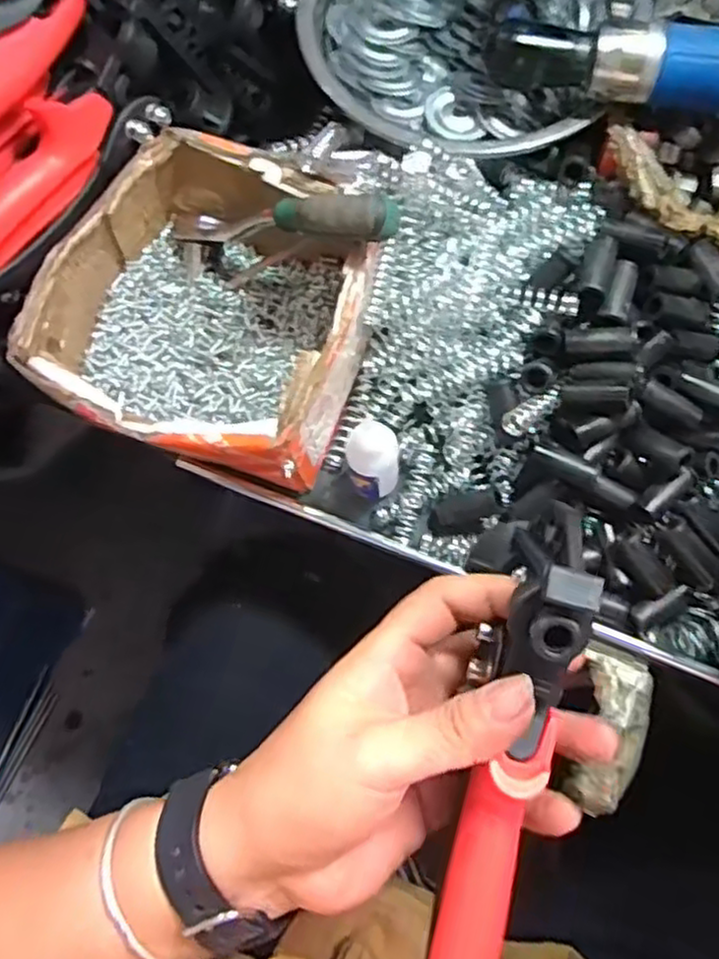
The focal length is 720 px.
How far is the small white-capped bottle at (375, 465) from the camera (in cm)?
36.1
